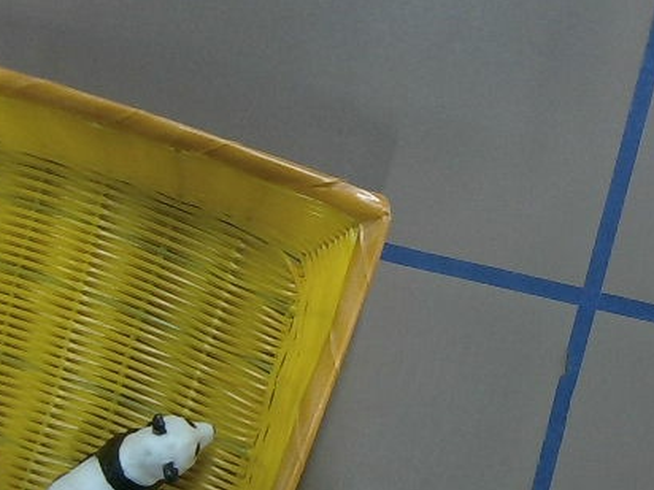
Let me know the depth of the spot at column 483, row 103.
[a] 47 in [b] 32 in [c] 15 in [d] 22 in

c

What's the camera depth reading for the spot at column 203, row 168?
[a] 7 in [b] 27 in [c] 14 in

c

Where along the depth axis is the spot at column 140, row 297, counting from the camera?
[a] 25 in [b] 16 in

b

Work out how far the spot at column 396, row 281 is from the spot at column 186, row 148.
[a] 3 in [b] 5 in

b

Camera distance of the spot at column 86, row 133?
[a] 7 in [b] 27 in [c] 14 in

c

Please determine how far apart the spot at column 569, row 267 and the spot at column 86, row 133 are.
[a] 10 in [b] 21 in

a

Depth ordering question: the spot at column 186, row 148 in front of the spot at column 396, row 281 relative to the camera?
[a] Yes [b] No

a

